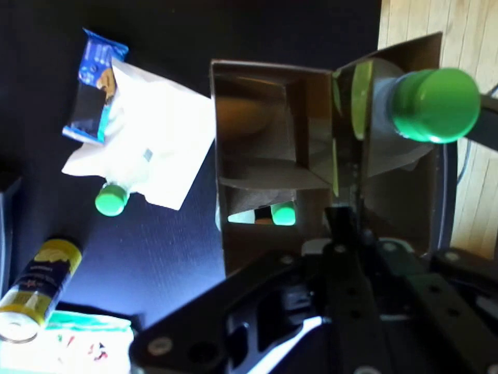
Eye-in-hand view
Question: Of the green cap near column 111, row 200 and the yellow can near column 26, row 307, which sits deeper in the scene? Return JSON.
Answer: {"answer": "yellow can"}

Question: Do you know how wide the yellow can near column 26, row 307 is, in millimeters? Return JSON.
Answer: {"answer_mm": 55}

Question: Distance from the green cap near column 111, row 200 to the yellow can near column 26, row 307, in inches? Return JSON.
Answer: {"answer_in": 7.9}

